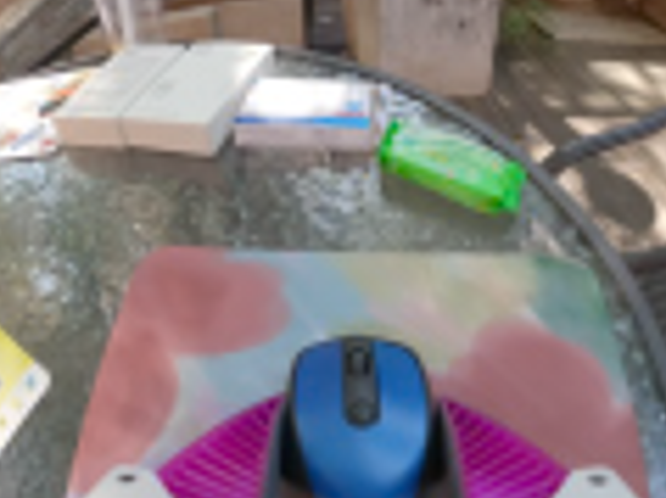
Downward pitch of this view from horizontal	49°
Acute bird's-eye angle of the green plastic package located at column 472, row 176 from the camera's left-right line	36°
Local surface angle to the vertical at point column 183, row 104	88°
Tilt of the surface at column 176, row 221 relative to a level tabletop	0°
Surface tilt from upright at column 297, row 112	87°
